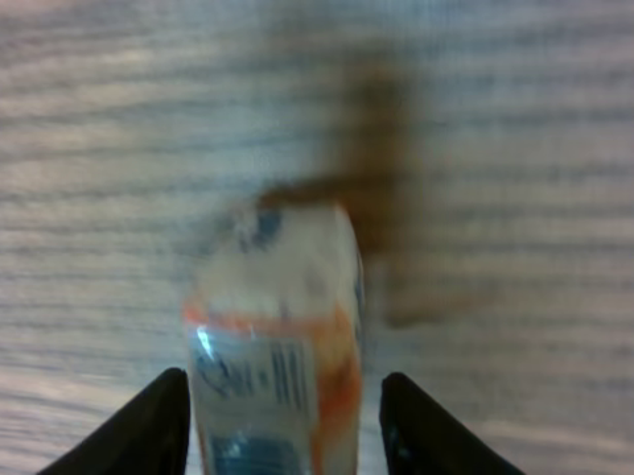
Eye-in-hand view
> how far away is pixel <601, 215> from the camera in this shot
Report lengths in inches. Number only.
3.9
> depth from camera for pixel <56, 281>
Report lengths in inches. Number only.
4.4
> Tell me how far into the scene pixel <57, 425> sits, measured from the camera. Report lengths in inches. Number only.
5.0
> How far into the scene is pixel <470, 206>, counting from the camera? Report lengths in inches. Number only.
4.0
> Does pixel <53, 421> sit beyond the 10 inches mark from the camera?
No
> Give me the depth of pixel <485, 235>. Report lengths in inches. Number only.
4.0
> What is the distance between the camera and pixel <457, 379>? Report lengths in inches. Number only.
4.5
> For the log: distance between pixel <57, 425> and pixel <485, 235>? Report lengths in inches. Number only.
5.4
